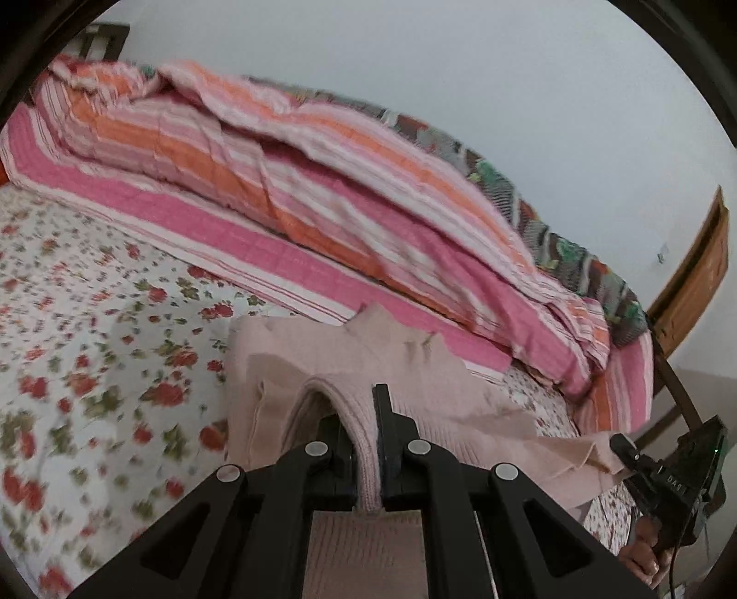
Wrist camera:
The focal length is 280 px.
Q: Depth reading at point column 327, row 450?
A: Close to 8.3 cm.
Q: Depth reading at point column 152, row 258?
A: Close to 24.2 cm.
Q: Depth reading at point column 479, row 282?
A: Close to 39.8 cm.
Q: Depth reading at point column 360, row 87?
A: Close to 44.4 cm.
Q: Depth reading at point column 548, row 157?
A: Close to 48.3 cm.
